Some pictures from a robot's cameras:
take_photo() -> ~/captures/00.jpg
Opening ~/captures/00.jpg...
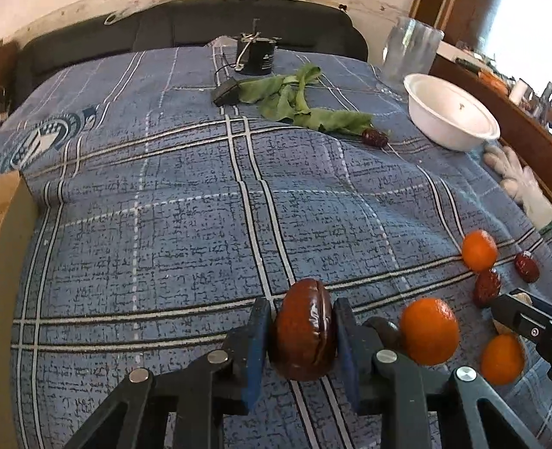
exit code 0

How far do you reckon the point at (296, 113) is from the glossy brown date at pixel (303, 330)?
210 mm
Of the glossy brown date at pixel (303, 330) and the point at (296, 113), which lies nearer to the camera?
The glossy brown date at pixel (303, 330)
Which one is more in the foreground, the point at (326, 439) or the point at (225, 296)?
The point at (326, 439)
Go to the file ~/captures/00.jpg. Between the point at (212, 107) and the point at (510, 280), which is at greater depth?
The point at (212, 107)
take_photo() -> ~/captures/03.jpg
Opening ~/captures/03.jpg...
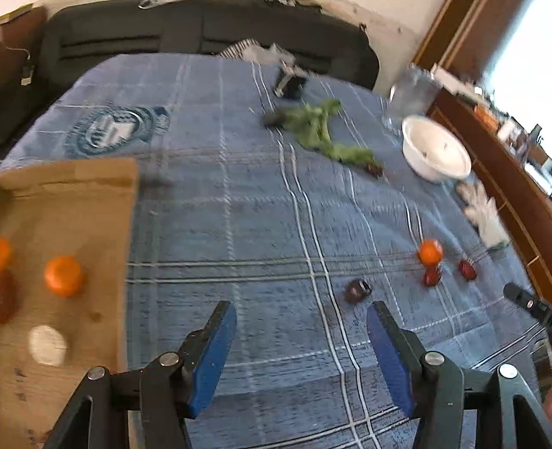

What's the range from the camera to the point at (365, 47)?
1068 mm
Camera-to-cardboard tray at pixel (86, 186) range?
224 mm
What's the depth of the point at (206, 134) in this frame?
327 mm
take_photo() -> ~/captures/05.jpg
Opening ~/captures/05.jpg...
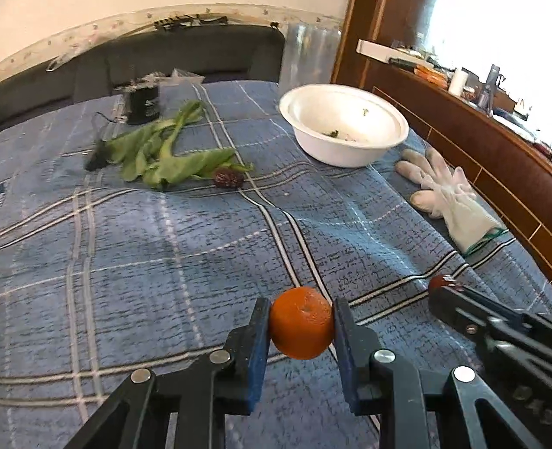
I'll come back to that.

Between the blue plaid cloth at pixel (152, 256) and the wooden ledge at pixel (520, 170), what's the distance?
639 mm
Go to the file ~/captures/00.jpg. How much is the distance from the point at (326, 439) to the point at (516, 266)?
217 mm
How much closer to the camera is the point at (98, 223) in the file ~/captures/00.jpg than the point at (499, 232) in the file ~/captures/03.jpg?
188 mm
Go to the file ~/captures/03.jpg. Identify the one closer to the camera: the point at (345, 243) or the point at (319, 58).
The point at (345, 243)
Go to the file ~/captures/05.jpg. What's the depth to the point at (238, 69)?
1036 mm
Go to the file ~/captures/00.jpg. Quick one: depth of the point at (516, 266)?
164 mm
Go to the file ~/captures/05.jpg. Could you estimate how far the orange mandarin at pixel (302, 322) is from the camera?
98 mm
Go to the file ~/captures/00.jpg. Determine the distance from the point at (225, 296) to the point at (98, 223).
99 mm
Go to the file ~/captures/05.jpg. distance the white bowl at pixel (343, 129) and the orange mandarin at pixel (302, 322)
292 mm
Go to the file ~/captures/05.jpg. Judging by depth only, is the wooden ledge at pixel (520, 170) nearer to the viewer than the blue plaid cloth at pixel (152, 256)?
No
